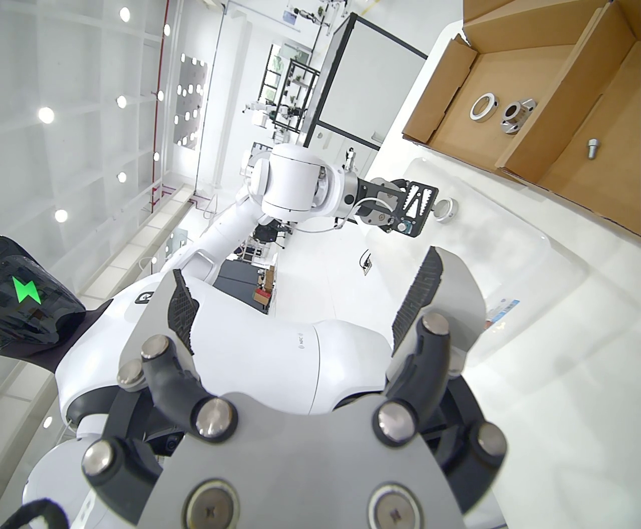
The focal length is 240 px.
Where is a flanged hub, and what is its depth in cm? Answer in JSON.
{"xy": [518, 115], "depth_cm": 33.6}
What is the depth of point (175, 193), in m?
7.019
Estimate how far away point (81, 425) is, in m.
0.321
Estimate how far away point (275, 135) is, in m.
5.998
